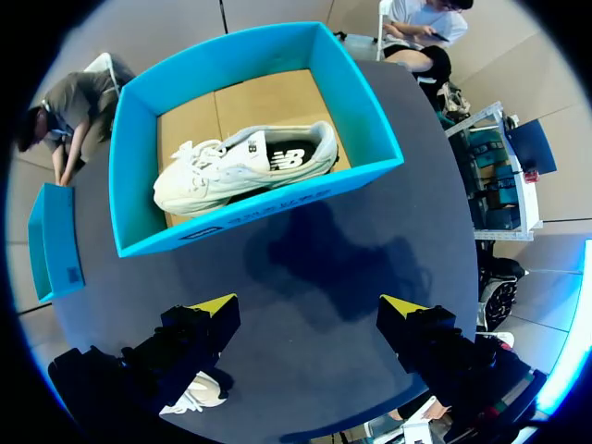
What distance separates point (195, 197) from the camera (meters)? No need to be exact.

0.23 m

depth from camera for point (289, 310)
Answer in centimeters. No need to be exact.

32 cm

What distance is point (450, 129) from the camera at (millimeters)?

994 mm

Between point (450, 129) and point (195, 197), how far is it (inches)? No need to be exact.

61 in

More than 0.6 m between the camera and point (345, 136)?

no

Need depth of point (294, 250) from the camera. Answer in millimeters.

323 mm

